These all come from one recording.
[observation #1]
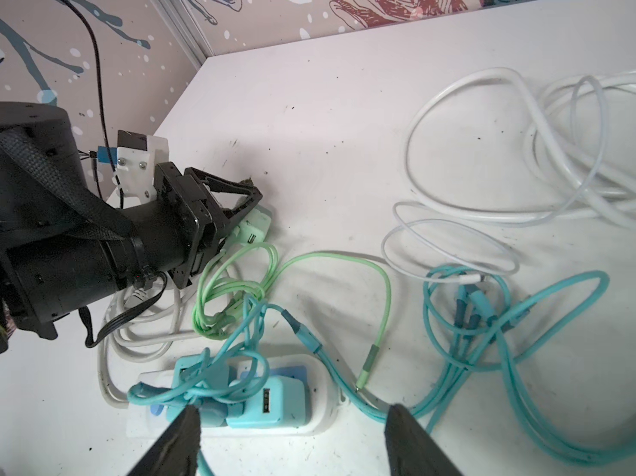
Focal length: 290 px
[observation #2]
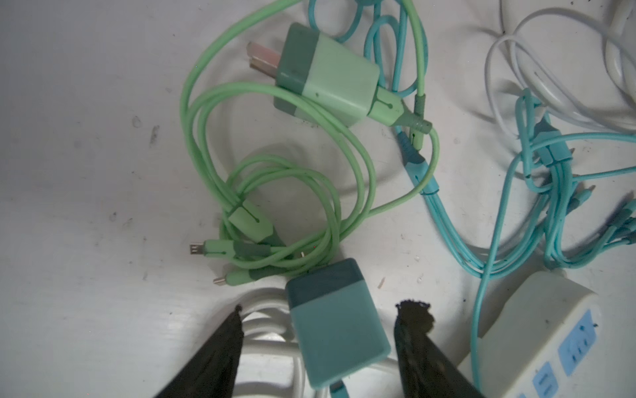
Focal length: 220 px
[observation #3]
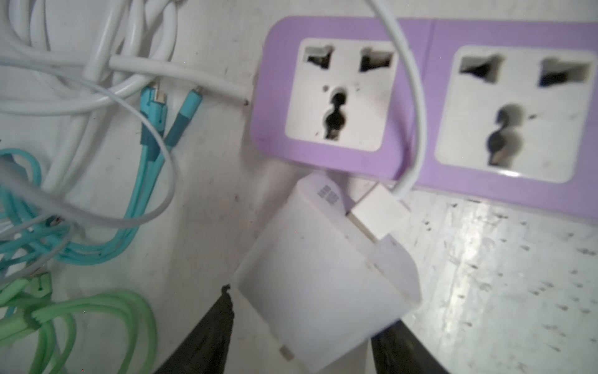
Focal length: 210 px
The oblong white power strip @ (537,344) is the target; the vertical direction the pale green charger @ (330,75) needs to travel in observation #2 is down.
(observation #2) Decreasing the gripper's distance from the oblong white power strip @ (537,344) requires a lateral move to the right.
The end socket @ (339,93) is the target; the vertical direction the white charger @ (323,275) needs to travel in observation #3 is up.
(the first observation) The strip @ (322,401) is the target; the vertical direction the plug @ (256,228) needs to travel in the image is down.
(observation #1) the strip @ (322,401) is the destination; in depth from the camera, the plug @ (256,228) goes closer
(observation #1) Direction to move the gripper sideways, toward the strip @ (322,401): right.
